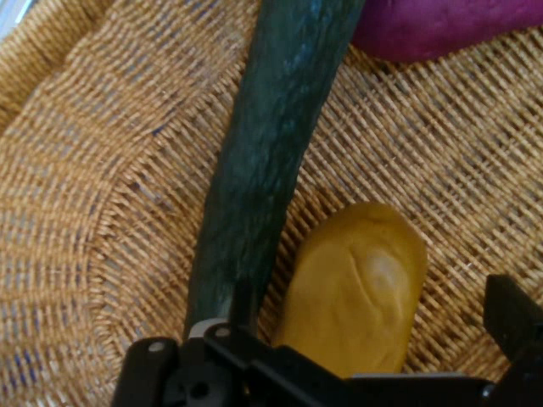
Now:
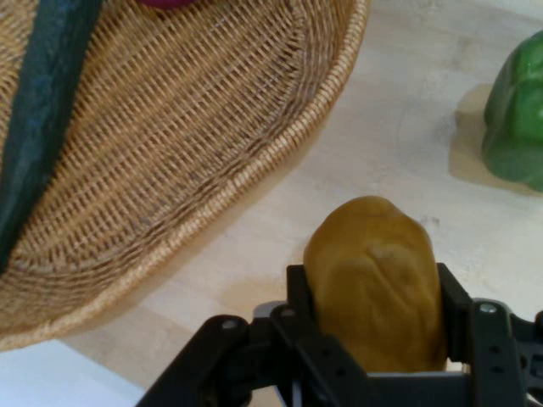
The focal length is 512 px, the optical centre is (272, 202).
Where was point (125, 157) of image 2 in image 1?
hidden
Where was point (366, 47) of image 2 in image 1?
out of view
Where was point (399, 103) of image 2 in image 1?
out of view
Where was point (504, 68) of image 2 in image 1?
out of view
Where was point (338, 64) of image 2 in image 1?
out of view
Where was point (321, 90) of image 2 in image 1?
out of view
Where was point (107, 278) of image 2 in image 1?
out of view
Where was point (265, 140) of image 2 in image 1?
out of view
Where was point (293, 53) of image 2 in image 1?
out of view
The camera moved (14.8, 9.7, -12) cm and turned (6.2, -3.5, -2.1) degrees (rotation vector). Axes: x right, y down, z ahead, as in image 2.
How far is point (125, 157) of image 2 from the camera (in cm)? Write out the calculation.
Same point in image 1: hidden, so can't triangulate
Depth by eye ≈ 35.2 cm
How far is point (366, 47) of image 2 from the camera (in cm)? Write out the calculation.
Same point in image 1: out of view, so can't triangulate
Depth by eye ≈ 35.8 cm
